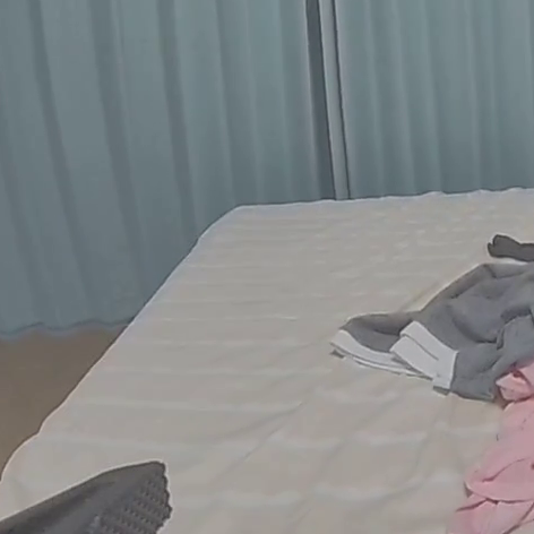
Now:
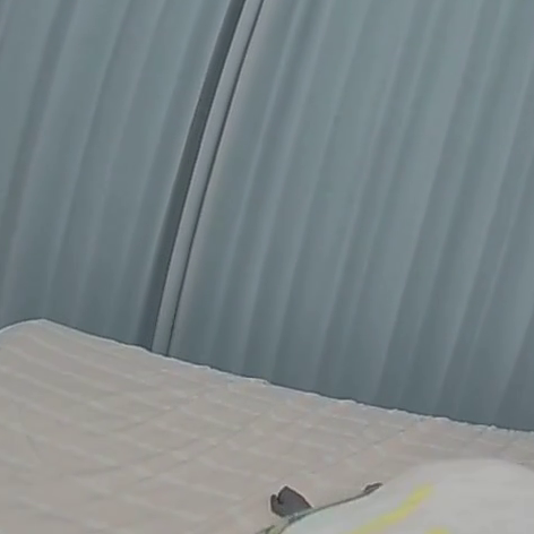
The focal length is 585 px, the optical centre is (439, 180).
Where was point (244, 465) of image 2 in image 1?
[456, 238]
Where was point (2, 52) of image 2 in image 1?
[122, 11]
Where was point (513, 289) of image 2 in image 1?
out of view
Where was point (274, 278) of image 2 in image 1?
[419, 114]
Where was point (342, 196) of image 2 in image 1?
[453, 24]
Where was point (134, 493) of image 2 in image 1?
[379, 272]
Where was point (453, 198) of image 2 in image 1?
out of view
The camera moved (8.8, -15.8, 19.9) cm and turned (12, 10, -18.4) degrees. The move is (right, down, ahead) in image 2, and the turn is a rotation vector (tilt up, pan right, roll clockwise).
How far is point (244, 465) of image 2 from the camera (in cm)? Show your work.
In image 1: (456, 238)
Lens distortion: too large to triangulate
Estimated depth ≈ 89.6 cm
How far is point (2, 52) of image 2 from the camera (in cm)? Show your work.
In image 1: (122, 11)
Lens distortion: too large to triangulate
Estimated depth ≈ 125.9 cm
